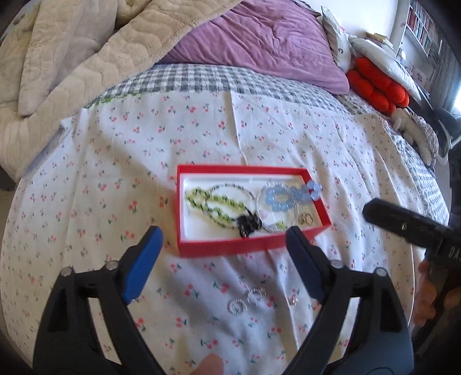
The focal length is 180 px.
the black hair clip at pixel x=248, y=224 width estimate: 0.9 inches
distant one of the purple pillow at pixel x=259, y=43, the small gold earring at pixel x=293, y=300: the purple pillow
the red box at pixel x=250, y=245 distance from lens: 6.9 inches
